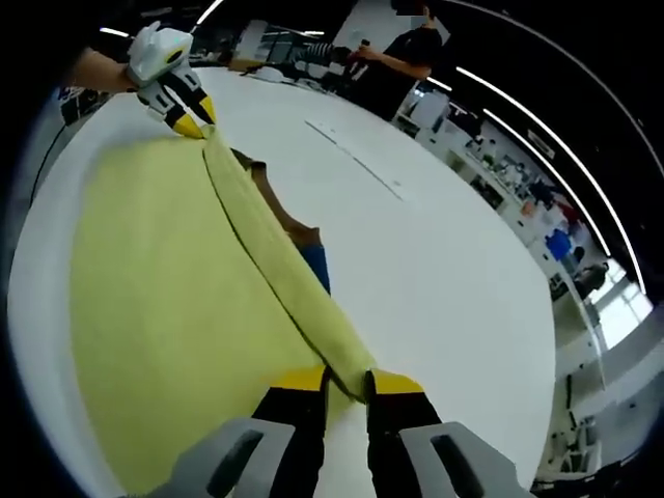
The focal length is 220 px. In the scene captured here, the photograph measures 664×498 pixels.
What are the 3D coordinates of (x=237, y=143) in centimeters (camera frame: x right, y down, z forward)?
(-14.6, -17.2, 24.2)

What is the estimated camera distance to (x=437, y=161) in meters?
0.709

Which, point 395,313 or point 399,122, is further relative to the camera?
point 399,122

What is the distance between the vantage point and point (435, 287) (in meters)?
0.217

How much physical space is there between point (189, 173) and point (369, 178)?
0.250 m

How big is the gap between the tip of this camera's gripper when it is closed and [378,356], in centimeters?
2.1

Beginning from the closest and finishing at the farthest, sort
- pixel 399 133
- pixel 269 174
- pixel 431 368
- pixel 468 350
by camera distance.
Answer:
1. pixel 431 368
2. pixel 468 350
3. pixel 269 174
4. pixel 399 133

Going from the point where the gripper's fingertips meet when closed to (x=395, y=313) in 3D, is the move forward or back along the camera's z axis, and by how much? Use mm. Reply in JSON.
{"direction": "forward", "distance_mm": 46}

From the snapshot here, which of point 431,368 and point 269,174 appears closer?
point 431,368

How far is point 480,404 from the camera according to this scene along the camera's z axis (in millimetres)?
147

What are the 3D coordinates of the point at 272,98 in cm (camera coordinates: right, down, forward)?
(-20.8, -50.2, 48.1)

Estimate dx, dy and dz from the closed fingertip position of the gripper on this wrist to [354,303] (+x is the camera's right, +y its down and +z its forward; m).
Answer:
(-0.003, -0.029, 0.036)

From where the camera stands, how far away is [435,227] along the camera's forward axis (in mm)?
307

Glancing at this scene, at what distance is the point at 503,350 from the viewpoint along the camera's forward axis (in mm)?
207

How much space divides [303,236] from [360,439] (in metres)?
0.151

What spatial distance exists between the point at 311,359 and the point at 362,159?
352 millimetres

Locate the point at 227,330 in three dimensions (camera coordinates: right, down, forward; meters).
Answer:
(-0.064, 0.035, 0.108)

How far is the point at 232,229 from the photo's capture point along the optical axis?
0.154 metres

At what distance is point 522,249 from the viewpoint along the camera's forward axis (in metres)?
0.563

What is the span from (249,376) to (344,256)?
124 millimetres

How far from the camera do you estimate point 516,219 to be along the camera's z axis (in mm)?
1528

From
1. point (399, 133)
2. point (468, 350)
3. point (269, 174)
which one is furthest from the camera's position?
point (399, 133)

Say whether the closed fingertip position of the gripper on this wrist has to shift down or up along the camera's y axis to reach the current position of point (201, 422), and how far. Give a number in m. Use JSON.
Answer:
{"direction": "down", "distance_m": 0.022}

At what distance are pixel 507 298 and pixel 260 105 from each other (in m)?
0.659

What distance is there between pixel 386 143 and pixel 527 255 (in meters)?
0.597

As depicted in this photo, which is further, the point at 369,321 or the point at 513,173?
the point at 513,173

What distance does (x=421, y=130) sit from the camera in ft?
6.080
